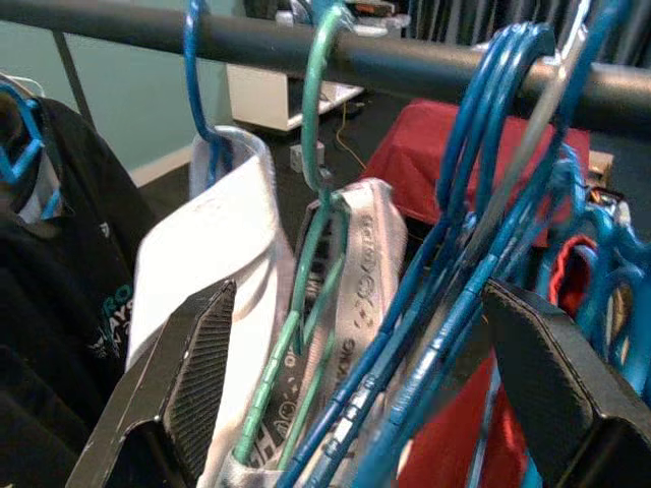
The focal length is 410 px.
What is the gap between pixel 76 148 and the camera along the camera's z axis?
432mm

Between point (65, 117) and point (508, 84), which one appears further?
point (65, 117)

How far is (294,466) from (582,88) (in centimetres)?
14.4

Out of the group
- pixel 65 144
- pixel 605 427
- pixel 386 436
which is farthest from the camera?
pixel 65 144

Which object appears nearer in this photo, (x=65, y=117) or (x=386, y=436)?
(x=386, y=436)

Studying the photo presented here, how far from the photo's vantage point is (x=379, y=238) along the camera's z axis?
19.3 cm

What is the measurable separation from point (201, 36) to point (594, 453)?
20.4 centimetres

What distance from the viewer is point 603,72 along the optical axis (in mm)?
126

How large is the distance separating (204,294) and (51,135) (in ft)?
1.35

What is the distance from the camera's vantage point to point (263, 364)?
158 millimetres

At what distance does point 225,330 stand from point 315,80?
98 millimetres

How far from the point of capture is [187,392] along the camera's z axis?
2.96 inches

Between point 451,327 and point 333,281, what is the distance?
7.5 cm

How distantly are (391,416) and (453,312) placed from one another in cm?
3.5

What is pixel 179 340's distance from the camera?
0.08 metres

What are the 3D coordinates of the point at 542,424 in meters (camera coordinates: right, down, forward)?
(0.043, 0.037, 0.081)

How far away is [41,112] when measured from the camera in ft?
1.32

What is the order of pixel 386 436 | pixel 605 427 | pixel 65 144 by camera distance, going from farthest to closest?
pixel 65 144, pixel 386 436, pixel 605 427

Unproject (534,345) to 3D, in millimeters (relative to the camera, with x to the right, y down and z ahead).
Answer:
(43, 22, 84)

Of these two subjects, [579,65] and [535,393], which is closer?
[535,393]

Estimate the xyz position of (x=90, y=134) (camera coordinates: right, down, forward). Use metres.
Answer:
(-0.259, -0.113, 0.454)

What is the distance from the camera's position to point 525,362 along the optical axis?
3.46 inches

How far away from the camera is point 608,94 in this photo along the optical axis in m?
0.12
